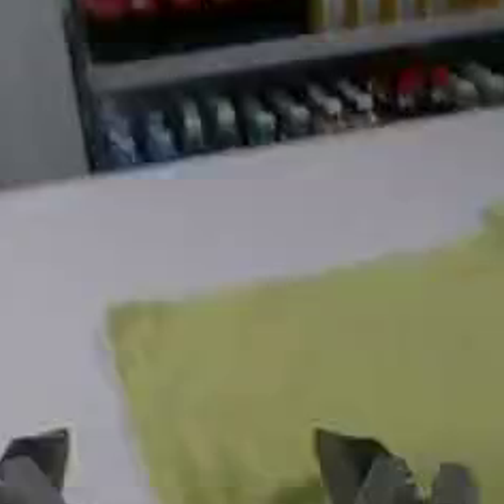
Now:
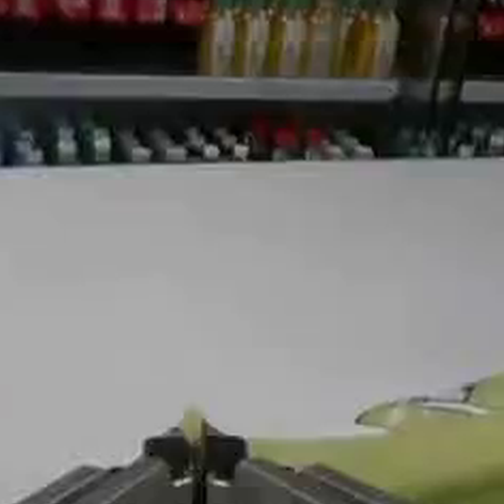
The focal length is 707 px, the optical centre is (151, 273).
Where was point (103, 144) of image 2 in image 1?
[227, 115]
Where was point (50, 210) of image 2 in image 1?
[173, 207]
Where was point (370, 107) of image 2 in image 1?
[500, 35]
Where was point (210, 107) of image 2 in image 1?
[329, 62]
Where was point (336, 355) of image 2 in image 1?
[416, 314]
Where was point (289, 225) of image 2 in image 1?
[385, 195]
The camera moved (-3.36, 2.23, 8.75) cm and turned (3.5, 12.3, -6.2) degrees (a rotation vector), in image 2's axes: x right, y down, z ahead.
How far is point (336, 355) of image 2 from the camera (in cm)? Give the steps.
In image 1: (416, 314)
Lens distortion: small
Corrected for the turn = (416, 314) rotated by (-3.5, -12.3, 6.2) degrees = (247, 373)
Disparity in x = 247 − 336 = -89 px
Pixels from centre = 247 − 151 = 96 px
Depth = (focal length × move right − pixels from centre × move ahead) ÷ disparity = (707 × (-3.36) − 96 × 8.75) ÷ (-89) = (-2375.52 − 840) ÷ (-89) = -3215.52 ÷ (-89) = 36.1 cm
